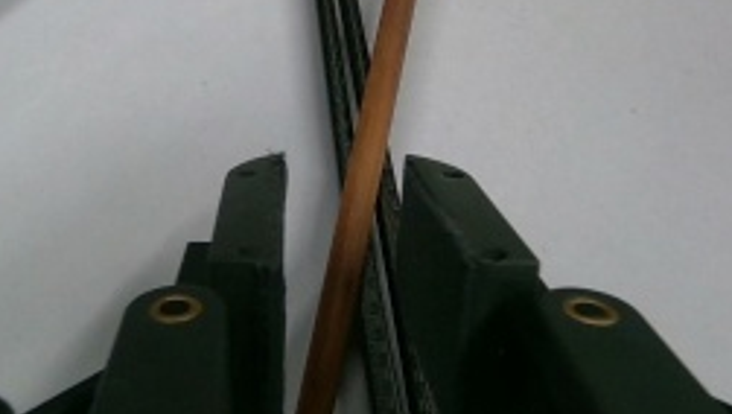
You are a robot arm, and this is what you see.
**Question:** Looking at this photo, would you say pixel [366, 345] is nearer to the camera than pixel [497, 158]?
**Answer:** yep

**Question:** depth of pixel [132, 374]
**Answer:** Pixel [132, 374] sits about 5.9 cm away.

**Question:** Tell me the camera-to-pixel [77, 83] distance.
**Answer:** Looks like 14.7 cm.

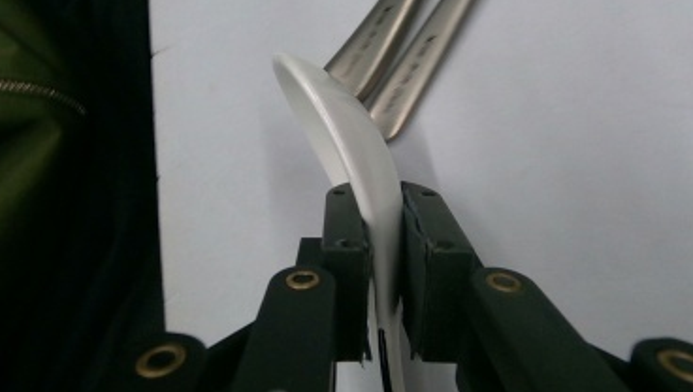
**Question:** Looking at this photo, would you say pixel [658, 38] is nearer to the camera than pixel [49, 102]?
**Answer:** yep

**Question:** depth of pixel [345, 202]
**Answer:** Pixel [345, 202] sits about 9.3 cm away.

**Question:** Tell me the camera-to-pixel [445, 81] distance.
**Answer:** Looks like 13.0 cm.

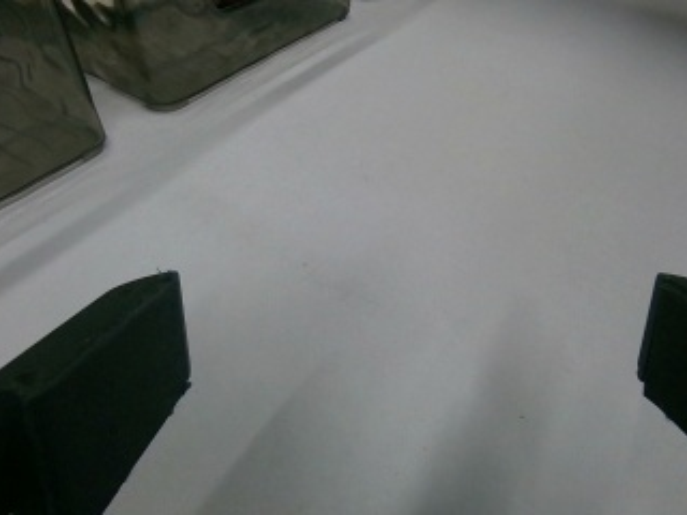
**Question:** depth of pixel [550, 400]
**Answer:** Pixel [550, 400] sits about 13.4 cm away.

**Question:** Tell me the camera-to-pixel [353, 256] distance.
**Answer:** Looks like 16.4 cm.

